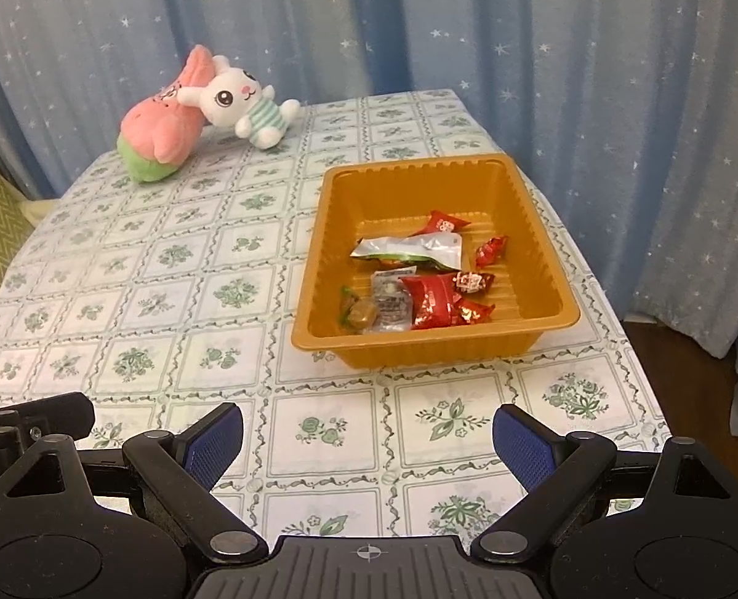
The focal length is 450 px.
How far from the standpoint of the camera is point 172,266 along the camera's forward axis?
1.756 ft

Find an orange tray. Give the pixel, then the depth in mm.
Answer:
[327,219], 450 mm

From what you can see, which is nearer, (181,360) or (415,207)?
(181,360)

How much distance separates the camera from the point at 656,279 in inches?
46.42

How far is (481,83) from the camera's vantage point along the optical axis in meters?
0.88

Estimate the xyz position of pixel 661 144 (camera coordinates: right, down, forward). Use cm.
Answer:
(66.2, -35.1, 85.0)

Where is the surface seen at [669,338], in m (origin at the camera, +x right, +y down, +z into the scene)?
(0.964, 0.124, 1.249)

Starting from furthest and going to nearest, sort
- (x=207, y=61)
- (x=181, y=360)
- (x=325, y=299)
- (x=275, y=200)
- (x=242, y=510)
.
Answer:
(x=207, y=61) > (x=275, y=200) > (x=181, y=360) > (x=325, y=299) > (x=242, y=510)

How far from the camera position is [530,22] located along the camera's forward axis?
2.518 feet

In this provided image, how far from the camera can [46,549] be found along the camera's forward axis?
0.05 metres

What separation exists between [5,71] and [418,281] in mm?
1519

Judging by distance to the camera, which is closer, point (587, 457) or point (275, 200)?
point (587, 457)

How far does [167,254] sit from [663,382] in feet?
4.32

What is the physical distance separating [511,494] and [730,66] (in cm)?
105.5

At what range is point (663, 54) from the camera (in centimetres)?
68.4

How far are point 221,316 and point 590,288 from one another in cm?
37.2

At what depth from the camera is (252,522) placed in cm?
29.9

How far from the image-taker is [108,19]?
849 mm
